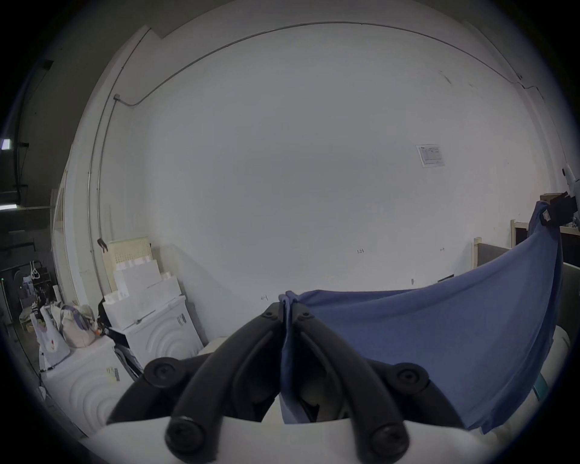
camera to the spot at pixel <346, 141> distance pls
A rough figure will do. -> 92 centimeters
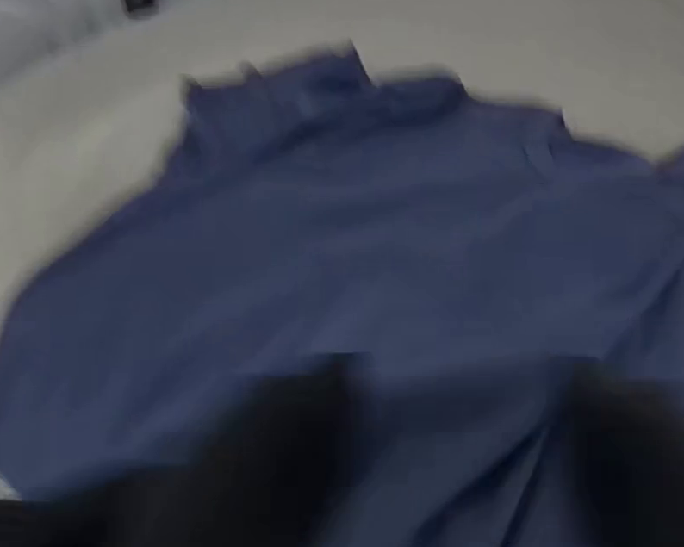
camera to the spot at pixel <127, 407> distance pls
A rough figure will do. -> 22 centimeters
